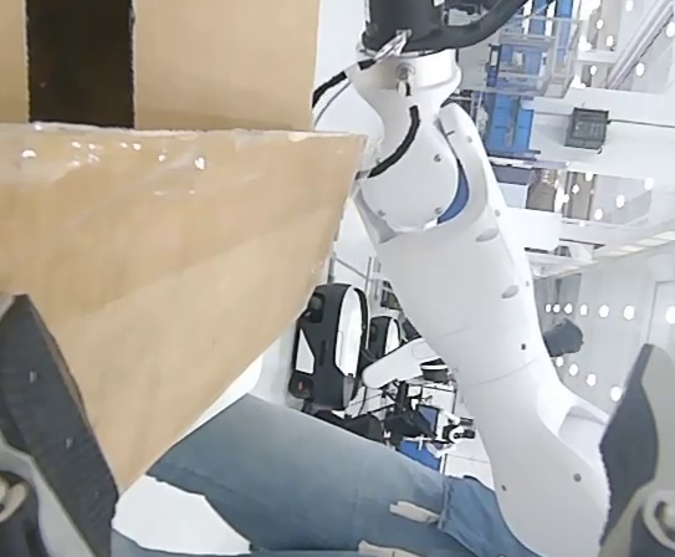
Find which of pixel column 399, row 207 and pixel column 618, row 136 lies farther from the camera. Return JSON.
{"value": "pixel column 618, row 136"}
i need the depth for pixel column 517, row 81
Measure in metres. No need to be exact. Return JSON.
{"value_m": 7.3}
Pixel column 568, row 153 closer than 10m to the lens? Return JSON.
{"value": true}
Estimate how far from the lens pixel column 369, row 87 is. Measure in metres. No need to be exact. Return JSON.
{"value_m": 0.4}
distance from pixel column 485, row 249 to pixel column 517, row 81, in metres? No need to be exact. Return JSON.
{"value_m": 7.5}
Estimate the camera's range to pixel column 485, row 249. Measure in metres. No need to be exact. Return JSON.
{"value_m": 0.4}
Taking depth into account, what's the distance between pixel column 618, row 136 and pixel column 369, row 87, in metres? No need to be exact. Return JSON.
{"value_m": 7.8}
